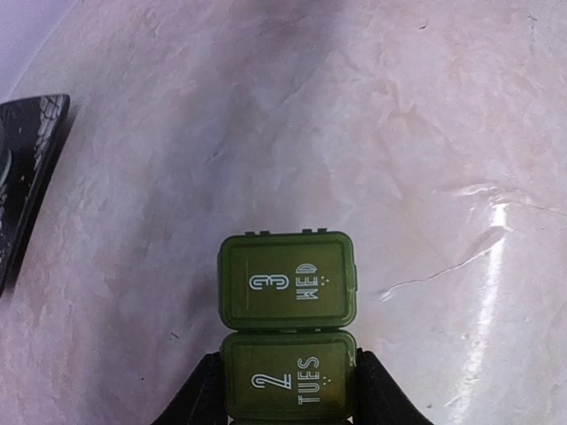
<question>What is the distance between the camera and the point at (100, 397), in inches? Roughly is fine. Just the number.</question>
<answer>6</answer>
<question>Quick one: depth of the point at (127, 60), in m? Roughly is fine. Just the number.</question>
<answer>0.24</answer>
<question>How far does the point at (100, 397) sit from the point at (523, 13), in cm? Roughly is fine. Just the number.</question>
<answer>44</answer>
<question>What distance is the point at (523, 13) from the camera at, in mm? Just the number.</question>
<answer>176</answer>
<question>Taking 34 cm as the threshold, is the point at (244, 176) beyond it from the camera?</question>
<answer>Nope.</answer>
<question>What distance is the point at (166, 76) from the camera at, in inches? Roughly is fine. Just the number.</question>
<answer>9</answer>
